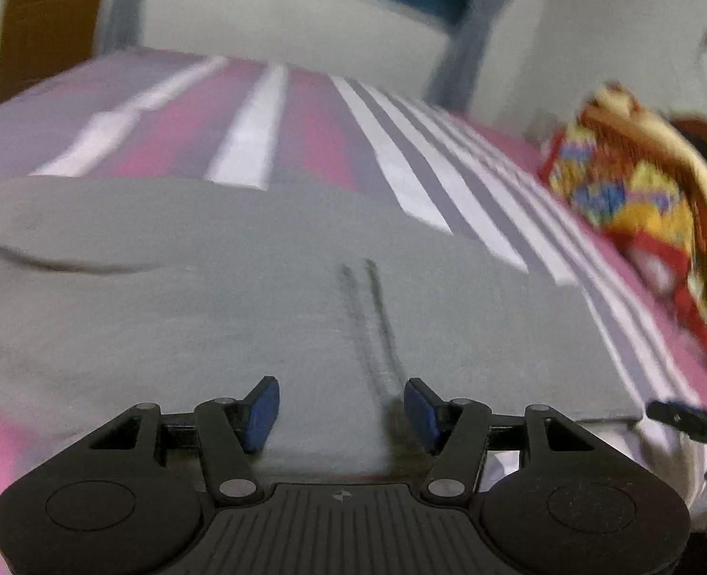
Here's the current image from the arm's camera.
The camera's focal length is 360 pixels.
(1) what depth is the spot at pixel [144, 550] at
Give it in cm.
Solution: Its depth is about 3.8 centimetres.
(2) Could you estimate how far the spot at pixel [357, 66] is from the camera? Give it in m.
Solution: Depth: 1.639 metres.
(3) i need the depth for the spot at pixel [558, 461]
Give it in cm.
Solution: It's about 6.3 centimetres away.
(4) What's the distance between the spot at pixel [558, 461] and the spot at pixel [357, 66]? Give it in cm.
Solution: Estimated: 199.7 centimetres.
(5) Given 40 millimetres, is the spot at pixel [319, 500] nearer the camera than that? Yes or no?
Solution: no
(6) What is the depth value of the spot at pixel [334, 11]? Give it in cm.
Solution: I'd say 142.1 centimetres.
